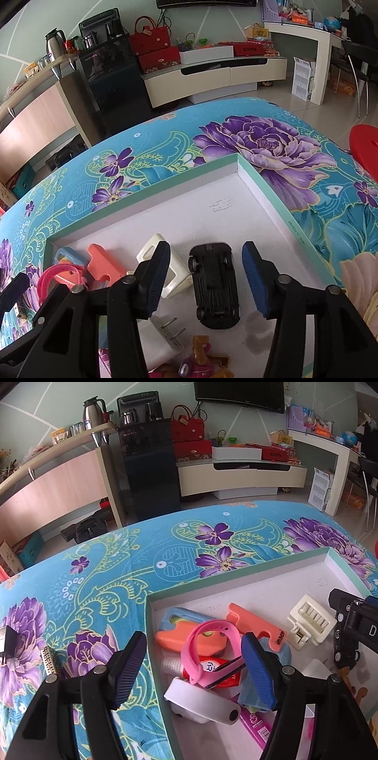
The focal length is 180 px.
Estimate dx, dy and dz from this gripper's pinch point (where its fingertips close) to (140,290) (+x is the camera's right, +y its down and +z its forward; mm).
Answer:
(-35, 0, -57)

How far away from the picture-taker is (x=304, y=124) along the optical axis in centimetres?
27.4

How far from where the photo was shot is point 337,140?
34.17 inches

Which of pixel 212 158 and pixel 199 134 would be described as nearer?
pixel 212 158

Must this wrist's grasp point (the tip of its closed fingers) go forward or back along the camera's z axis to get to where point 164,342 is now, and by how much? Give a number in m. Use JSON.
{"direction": "back", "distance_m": 0.028}

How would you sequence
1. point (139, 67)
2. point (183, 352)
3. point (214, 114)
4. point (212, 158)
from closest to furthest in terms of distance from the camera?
point (183, 352)
point (212, 158)
point (214, 114)
point (139, 67)

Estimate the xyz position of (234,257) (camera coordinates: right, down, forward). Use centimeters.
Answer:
(4.2, 6.5, 15.7)

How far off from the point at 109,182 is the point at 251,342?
278 mm

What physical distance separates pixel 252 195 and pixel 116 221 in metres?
0.169

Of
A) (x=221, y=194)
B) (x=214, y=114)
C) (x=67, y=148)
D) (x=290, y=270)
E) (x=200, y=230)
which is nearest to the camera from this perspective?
(x=290, y=270)

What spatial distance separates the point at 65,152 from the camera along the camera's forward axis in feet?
2.900

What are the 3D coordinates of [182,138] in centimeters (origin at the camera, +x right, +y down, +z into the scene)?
(-1.2, -8.5, 29.0)

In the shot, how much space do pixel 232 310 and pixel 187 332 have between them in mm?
53

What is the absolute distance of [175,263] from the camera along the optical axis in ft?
0.443

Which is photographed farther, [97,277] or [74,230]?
[74,230]

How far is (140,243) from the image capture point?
18.8 centimetres

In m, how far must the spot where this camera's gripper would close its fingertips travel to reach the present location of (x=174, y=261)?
0.031

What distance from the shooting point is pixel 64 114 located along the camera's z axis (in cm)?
102.2

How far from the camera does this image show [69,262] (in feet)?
0.548

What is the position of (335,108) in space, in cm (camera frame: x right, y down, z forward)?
(136.2, -80.7, 113.5)

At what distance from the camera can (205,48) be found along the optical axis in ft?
3.319

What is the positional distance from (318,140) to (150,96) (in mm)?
1145

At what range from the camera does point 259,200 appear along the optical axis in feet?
0.615

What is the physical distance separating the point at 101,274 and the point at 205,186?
0.157 m

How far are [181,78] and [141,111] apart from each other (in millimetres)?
369

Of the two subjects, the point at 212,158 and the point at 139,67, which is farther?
the point at 139,67

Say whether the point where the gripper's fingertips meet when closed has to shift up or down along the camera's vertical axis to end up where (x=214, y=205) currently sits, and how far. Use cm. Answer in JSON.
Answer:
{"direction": "up", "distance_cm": 2.6}
